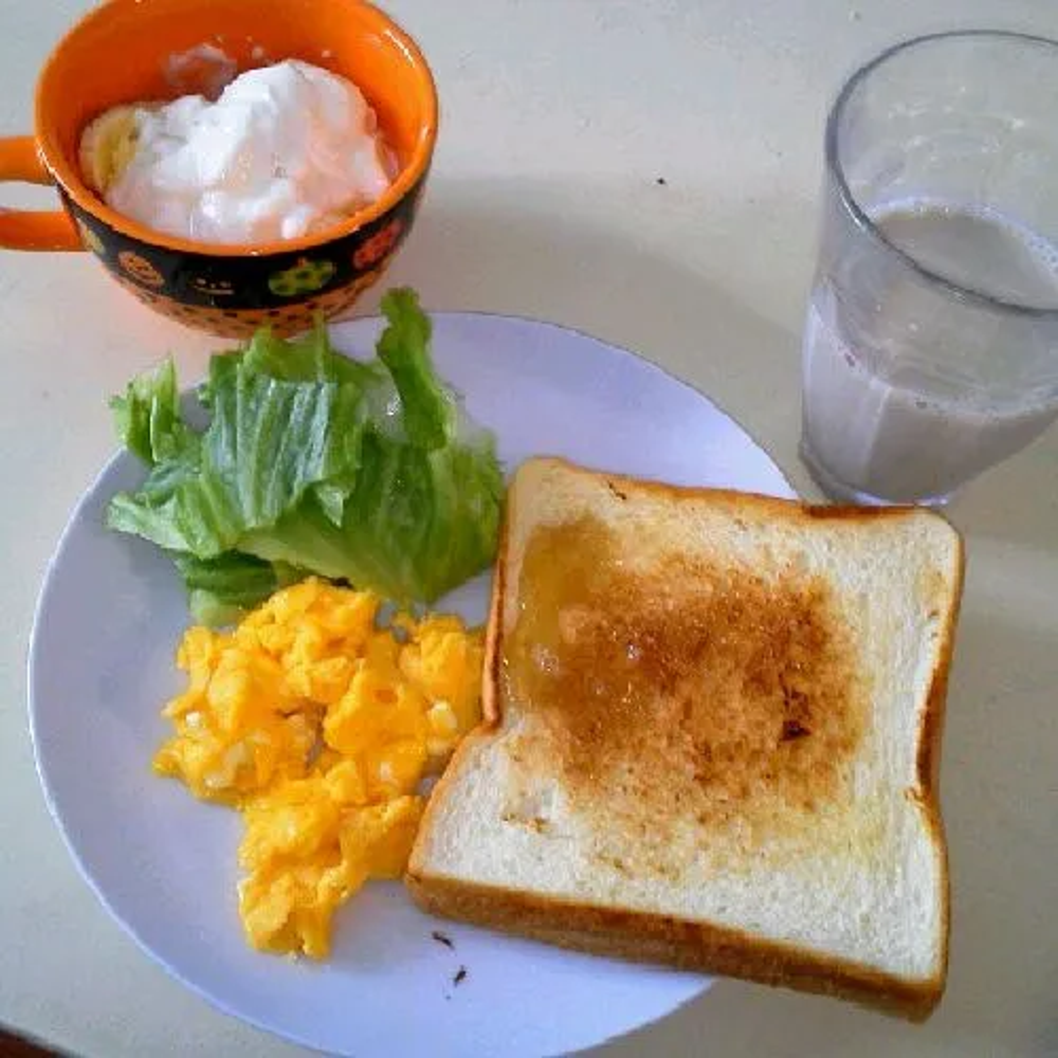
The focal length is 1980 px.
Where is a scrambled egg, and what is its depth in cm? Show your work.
Pixel: (320, 745)
Opposite edges: (261, 949), (367, 593)
Apparent span = √((367 − 261)² + (949 − 593)²) = 371 px
Actual span ≈ 8.4 cm
Distance = focal length × actual span ÷ apparent span = 1980 × 8.4 ÷ 371 = 44.8 cm
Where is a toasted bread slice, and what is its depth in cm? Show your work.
Pixel: (707, 739)
Opposite edges: (500, 570), (944, 929)
Apparent span = √((944 − 500)² + (929 − 570)²) = 571 px
Actual span ≈ 13.1 cm
Distance = focal length × actual span ÷ apparent span = 1980 × 13.1 ÷ 571 = 45.4 cm
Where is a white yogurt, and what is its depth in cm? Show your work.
Pixel: (254, 159)
Opposite edges: (106, 189), (379, 134)
Apparent span = √((379 − 106)² + (189 − 134)²) = 278 px
Actual span ≈ 6.9 cm
Distance = focal length × actual span ÷ apparent span = 1980 × 6.9 ÷ 278 = 49.1 cm
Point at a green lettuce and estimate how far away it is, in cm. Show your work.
Pixel: (314, 472)
Opposite edges: (111, 502), (500, 468)
Apparent span = √((500 − 111)² + (502 − 468)²) = 390 px
Actual span ≈ 9.4 cm
Distance = focal length × actual span ÷ apparent span = 1980 × 9.4 ÷ 390 = 47.7 cm
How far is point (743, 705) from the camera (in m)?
0.458
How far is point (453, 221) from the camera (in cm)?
56.1
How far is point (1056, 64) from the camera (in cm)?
50.1
